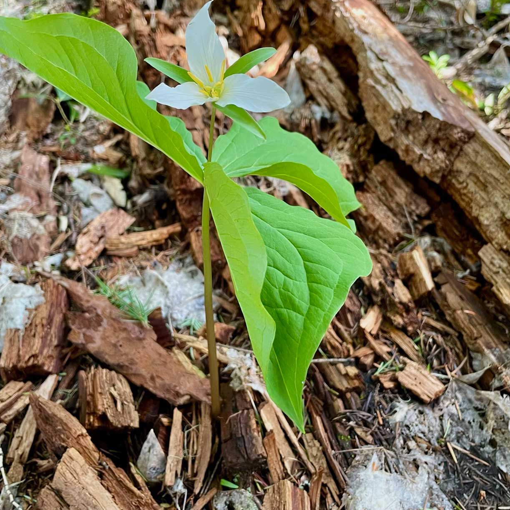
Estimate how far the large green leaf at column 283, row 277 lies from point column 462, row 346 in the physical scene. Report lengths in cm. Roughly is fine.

Estimated: 20 cm.

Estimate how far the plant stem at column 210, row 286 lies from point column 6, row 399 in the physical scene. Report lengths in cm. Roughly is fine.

Estimated: 16 cm.

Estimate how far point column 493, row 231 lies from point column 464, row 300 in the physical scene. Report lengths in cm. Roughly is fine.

Estimated: 6 cm.

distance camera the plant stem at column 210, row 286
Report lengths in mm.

311 mm or so.

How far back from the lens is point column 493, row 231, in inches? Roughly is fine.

Looks like 16 in.

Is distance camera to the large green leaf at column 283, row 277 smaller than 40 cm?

Yes

